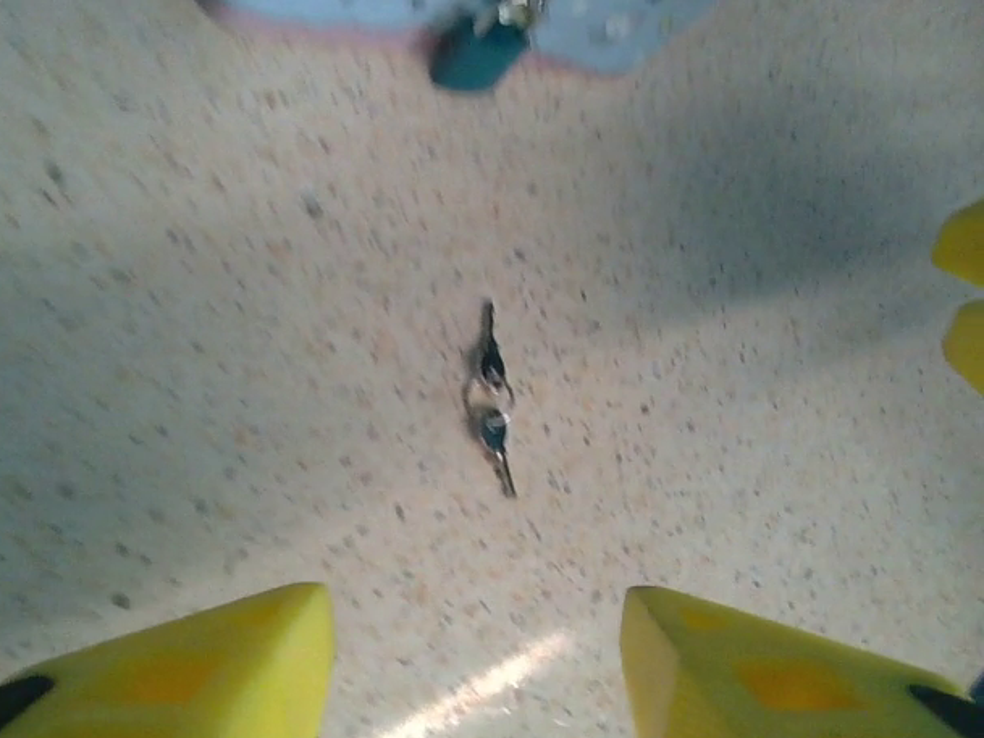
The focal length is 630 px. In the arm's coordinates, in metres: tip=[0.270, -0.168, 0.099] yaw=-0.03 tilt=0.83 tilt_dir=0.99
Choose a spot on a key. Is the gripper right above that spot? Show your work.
Key: at (493, 396)
Spot straight below the gripper: (313, 573)
Gap right in the picture ≈ 0.056 m
Gap up in the picture ≈ 0.054 m
Picture right, in the arm's axes = (cos(yaw), sin(yaw)) = (cos(-0.03), sin(-0.03)) = (1.000, -0.030)
Picture up, in the arm's axes = (-sin(yaw), cos(yaw)) = (0.030, 1.000)
Move = gap right × picture right + gap up × picture up = 0.056 × (1.000, -0.030) + 0.054 × (0.030, 1.000) = (0.058, 0.052) m
Goal = tip + move = (0.270, -0.168) + (0.058, 0.052) = (0.328, -0.116) m
Distance to move = √(0.058² + 0.052²) = 0.078 m
Lined up (within 0.02 m)? 0.078 ≥ 0.02, so no
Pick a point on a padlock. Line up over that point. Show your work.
Padlock: at (475, 49)
Spot straight below the gripper: (313, 573)
Gap right in the picture ≈ 0.035 m
Gap up in the picture ≈ 0.158 m
Picture right, in the arm's axes = (cos(yaw), sin(yaw)) = (cos(-0.03), sin(-0.03)) = (1.000, -0.030)
Picture up, in the arm's axes = (-sin(yaw), cos(yaw)) = (0.030, 1.000)
Move = gap right × picture right + gap up × picture up = 0.035 × (1.000, -0.030) + 0.158 × (0.030, 1.000) = (0.040, 0.157) m
Goal = tip + move = (0.270, -0.168) + (0.040, 0.157) = (0.310, -0.011) m
Distance to move = √(0.040² + 0.157²) = 0.162 m
Lined up before moving (within 0.02 m)? 0.162 ≥ 0.02, so no
